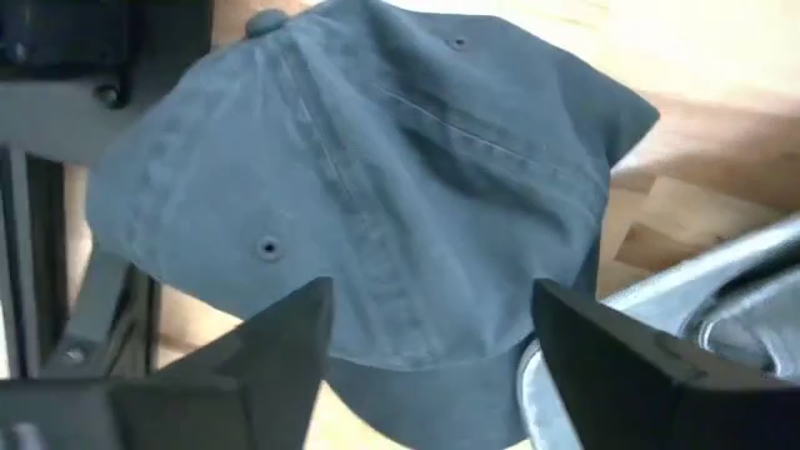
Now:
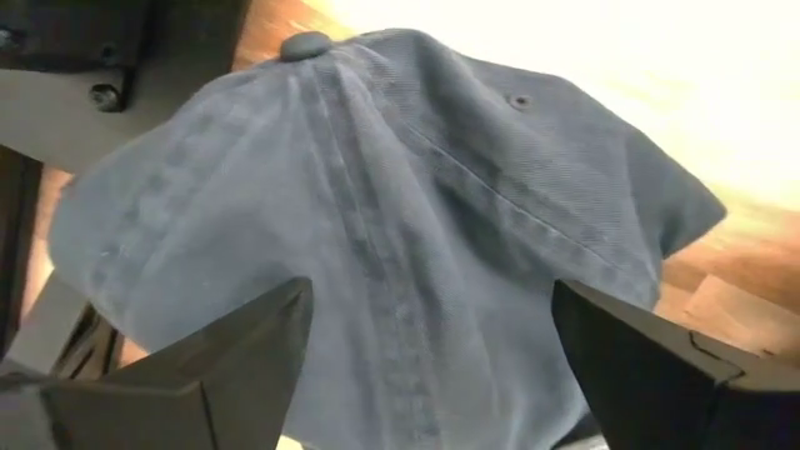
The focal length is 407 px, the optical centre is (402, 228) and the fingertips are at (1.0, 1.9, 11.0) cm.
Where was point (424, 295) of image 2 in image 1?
[393, 216]
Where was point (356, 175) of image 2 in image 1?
[322, 125]
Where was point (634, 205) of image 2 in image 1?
[569, 118]
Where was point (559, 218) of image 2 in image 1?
[502, 137]
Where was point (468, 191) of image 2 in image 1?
[425, 127]
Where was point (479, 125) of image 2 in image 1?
[425, 69]
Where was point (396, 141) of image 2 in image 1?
[356, 94]
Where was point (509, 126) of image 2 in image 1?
[451, 66]
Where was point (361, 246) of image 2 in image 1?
[333, 187]
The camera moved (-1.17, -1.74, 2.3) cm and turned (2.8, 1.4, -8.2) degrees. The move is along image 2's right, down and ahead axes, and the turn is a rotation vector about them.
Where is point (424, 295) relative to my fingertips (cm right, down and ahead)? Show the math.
Match in image 1: (393, 216)
Lens distortion: small
Corrected for the turn = (393, 216) rotated by (-2.8, -1.4, 8.2) degrees = (383, 234)
Shift in y = 234 - 295 = -61 px
Pixels from centre = 234 - 228 = 6 px
Depth = (focal length * move down - pixels from centre * move ahead) / shift = (407 * (-1.74) - 6 * 2.3) / (-61) = (-708.18 - 13.8) / (-61) = -721.98 / (-61) = 11.8 cm
Right of the camera = (x - centre x) * depth / focal length = (424 - 402) * 11.8 / 407 = 0.6 cm
Down from the camera = (y - centre y) * depth / focal length = (295 - 228) * 11.8 / 407 = 1.9 cm
From the fingertips = (right, down, depth) - fingertips = (0.6, 1.9, 11.8) - (1.0, 1.9, 11.0) = (-0.4, 0.0, 0.8) cm
Would the fingertips close on that exact spot? maybe
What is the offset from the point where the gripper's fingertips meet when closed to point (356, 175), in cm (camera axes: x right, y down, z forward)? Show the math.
Match in image 1: (322, 125)
Lens distortion: small
Corrected for the turn = (322, 125) rotated by (-2.8, -1.4, 8.2) degrees = (327, 134)
Shift in y = 134 - 175 = -41 px
Pixels from centre = 134 - 228 = -94 px
Depth = (focal length * move down - pixels from centre * move ahead) / shift = (407 * (-1.74) - (-94) * 2.3) / (-41) = (-708.18 - (-216.2)) / (-41) = -491.98 / (-41) = 12.0 cm
Right of the camera = (x - centre x) * depth / focal length = (356 - 402) * 12.0 / 407 = -1.4 cm
Down from the camera = (y - centre y) * depth / focal length = (175 - 228) * 12.0 / 407 = -1.6 cm
From the fingertips = (right, down, depth) - fingertips = (-1.4, -1.6, 12.0) - (1.0, 1.9, 11.0) = (-2.4, -3.5, 1.0) cm
Would the fingertips close on that exact spot? no
